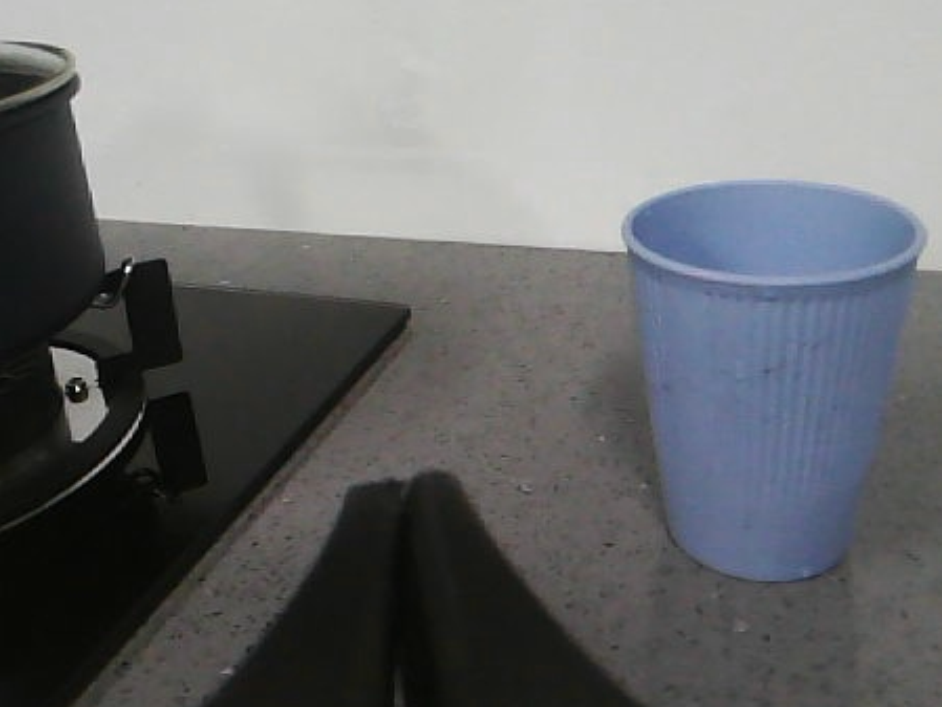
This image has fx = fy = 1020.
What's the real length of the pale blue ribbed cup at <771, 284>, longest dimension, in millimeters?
Roughly 123 mm at its longest.
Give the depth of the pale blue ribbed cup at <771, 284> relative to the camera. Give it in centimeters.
It's 26.2 cm away.
